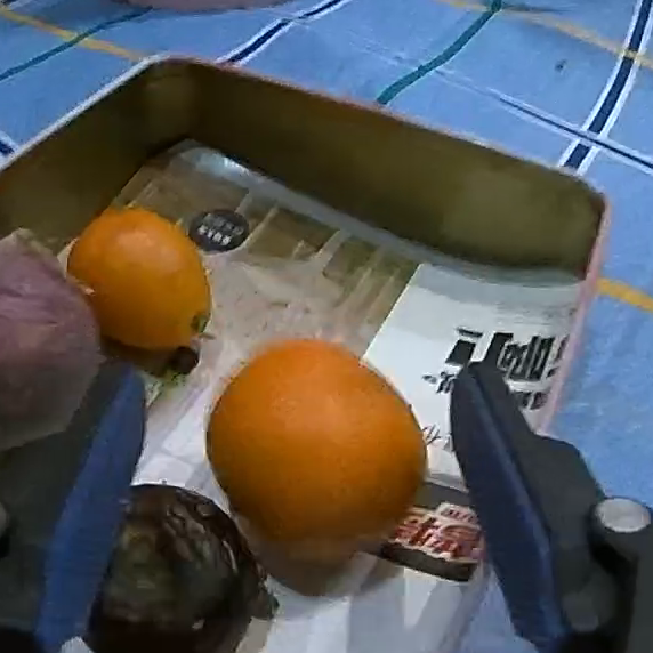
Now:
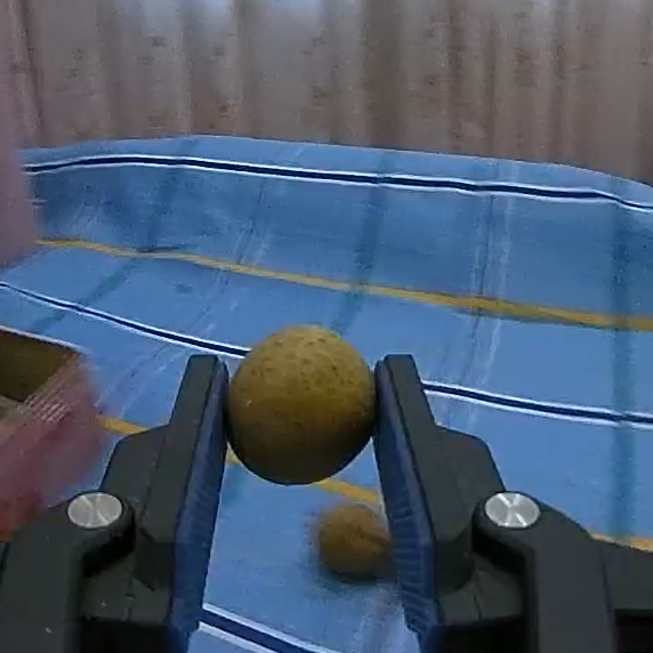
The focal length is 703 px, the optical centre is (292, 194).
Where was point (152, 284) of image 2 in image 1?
[521, 54]
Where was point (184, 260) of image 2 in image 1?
[556, 30]
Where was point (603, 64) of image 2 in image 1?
out of view
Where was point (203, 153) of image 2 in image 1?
out of view
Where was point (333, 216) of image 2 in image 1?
out of view
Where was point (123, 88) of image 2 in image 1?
out of view
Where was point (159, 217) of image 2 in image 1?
out of view
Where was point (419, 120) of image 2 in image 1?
out of view
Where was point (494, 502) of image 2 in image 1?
on the gripper
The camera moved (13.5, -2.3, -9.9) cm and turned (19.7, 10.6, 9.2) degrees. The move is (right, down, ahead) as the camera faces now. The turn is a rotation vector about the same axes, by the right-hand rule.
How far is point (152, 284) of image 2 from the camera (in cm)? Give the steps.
In image 1: (521, 54)
Lens distortion: too large to triangulate
Depth: about 44.4 cm
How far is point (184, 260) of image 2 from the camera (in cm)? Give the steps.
In image 1: (556, 30)
Lens distortion: too large to triangulate
Depth: about 46.4 cm
